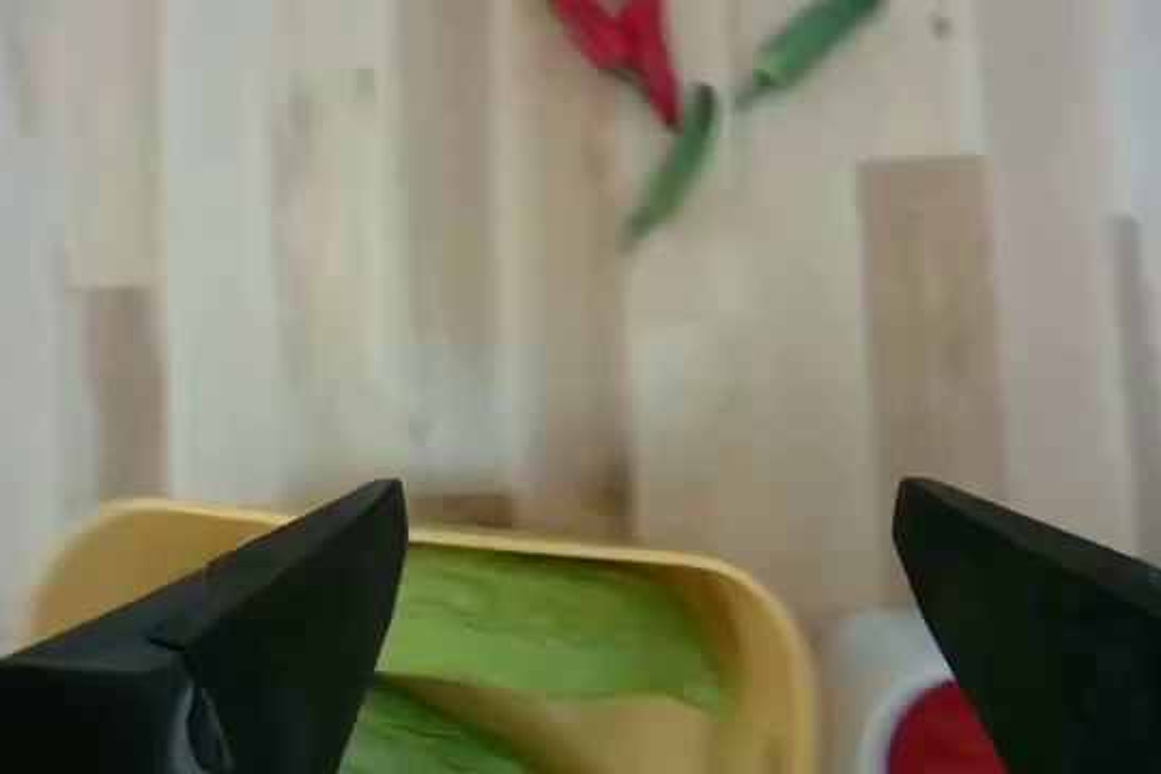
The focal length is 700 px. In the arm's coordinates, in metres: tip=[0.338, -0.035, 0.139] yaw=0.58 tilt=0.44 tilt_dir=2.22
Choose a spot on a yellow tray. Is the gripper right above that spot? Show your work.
Yellow tray: pixel (753, 613)
Spot straight below the gripper: (631, 483)
Error right in the picture ≈ 0.032 m
Error up in the picture ≈ -0.034 m
Picture right, in the arm's axes = (cos(yaw), sin(yaw)) = (cos(0.58), sin(0.58)) = (0.836, 0.548)
Picture up, in the arm's axes = (-sin(yaw), cos(yaw)) = (-0.548, 0.836)
Move = error right * picture right + error up * picture up = 0.032 * (0.836, 0.548) + (-0.034) * (-0.548, 0.836) = (0.045, -0.011) m
Target = tip + move = (0.338, -0.035) + (0.045, -0.011) = (0.383, -0.046) m
Length of the move = sqrt(0.045^2 + (-0.011)^2) = 0.046 m
Lined up (within 0.02 m)? 0.046 >= 0.02, so no
